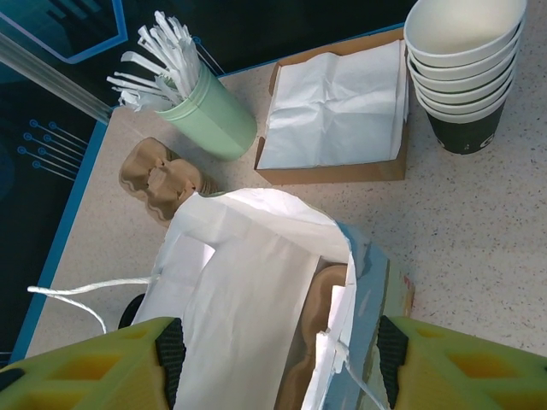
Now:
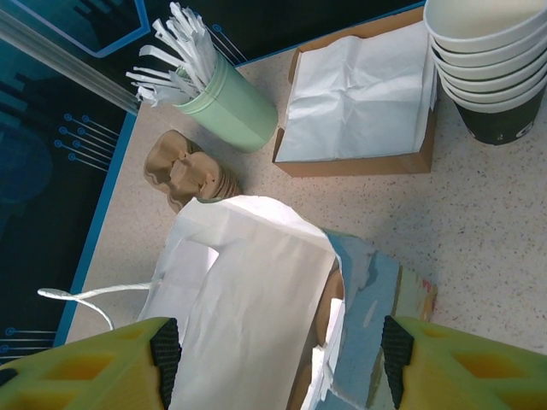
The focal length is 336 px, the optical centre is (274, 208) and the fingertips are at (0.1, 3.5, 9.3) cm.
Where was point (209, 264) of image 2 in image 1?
[205, 261]
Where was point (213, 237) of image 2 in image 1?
[209, 234]
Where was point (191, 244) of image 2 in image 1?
[189, 240]
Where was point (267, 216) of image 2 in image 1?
[270, 208]
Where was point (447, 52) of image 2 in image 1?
[423, 66]
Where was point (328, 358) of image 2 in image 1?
[339, 335]
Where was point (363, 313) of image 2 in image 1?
[359, 301]
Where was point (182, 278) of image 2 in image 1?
[179, 274]
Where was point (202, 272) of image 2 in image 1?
[198, 269]
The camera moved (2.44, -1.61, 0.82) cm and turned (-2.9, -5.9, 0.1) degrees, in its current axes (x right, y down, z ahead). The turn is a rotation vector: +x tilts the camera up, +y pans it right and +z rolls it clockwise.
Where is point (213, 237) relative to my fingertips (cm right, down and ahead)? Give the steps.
Match in image 1: (209, 234)
Lens distortion: small
With the camera's turn undone = (209, 234) rotated by (2.9, 5.9, -0.1) degrees = (244, 217)
Disparity in x = 244 − 213 = 31 px
Pixels from centre = 244 − 274 = -30 px
Depth = (focal length × move right − pixels from centre × move ahead) / disparity = (336 × 2.44 − (-30) × 0.82) / 31 = (819.84 − (-24.6)) / 31 = 844.44 / 31 = 27.2 cm
Right of the camera = (x − centre x) × depth / focal length = (213 − 274) × 27.2 / 336 = -4.9 cm
Down from the camera = (y − centre y) × depth / focal length = (237 − 208) × 27.2 / 336 = 2.3 cm
Offset = (right, down, depth) − fingertips = (-4.9, 2.3, 27.2) − (0.1, 3.5, 9.3) = (-5.0, -1.2, 17.9) cm
Would the fingertips close on that exact spot? no
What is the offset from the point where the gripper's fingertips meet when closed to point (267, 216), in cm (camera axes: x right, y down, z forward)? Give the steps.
Match in image 1: (270, 208)
Lens distortion: small
With the camera's turn undone = (270, 208) rotated by (2.9, 5.9, -0.1) degrees = (305, 191)
Disparity in x = 305 − 267 = 38 px
Pixels from centre = 305 − 274 = 31 px
Depth = (focal length × move right − pixels from centre × move ahead) / disparity = (336 × 2.44 − 31 × 0.82) / 38 = (819.84 − 25.42) / 38 = 794.42 / 38 = 20.9 cm
Right of the camera = (x − centre x) × depth / focal length = (267 − 274) × 20.9 / 336 = -0.4 cm
Down from the camera = (y − centre y) × depth / focal length = (216 − 208) × 20.9 / 336 = 0.5 cm
Offset = (right, down, depth) − fingertips = (-0.4, 0.5, 20.9) − (0.1, 3.5, 9.3) = (-0.5, -3.0, 11.6) cm
Would the fingertips close on that exact spot? no
